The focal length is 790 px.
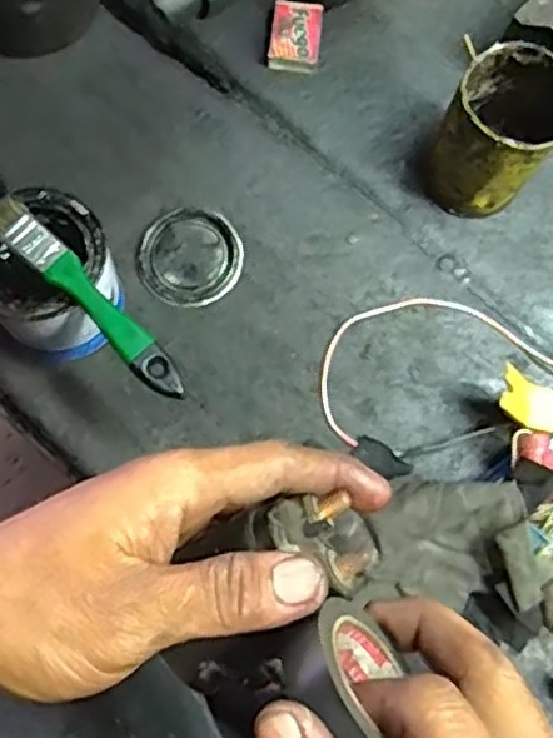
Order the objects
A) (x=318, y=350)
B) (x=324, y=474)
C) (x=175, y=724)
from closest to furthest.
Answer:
(x=324, y=474), (x=175, y=724), (x=318, y=350)

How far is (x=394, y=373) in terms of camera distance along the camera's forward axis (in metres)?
0.561

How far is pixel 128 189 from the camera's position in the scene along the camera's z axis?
58.6 centimetres

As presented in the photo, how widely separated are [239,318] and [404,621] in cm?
31.4

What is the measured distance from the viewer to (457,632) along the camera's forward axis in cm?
27.4

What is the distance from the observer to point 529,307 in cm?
57.1

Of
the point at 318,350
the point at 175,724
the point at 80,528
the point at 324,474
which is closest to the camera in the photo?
the point at 80,528

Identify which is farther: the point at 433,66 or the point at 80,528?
the point at 433,66

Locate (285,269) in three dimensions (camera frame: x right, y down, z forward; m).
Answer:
(0.007, -0.074, 0.572)

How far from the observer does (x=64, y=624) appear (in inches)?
9.70

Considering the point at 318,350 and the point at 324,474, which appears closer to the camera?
the point at 324,474

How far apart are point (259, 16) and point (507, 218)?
0.813ft

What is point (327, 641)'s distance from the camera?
0.855ft

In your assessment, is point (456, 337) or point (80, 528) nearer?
point (80, 528)

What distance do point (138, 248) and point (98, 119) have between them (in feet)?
0.373

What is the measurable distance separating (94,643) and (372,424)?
336 mm

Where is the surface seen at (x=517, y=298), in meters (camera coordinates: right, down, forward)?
(0.175, -0.052, 0.571)

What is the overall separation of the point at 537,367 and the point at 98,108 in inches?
15.10

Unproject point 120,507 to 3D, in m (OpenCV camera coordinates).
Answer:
(-0.051, 0.045, 0.266)

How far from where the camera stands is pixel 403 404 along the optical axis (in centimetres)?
55.9

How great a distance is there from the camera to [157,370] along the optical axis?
44.9 centimetres

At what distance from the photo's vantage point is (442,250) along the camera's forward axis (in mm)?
574

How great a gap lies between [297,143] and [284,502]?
1.195ft
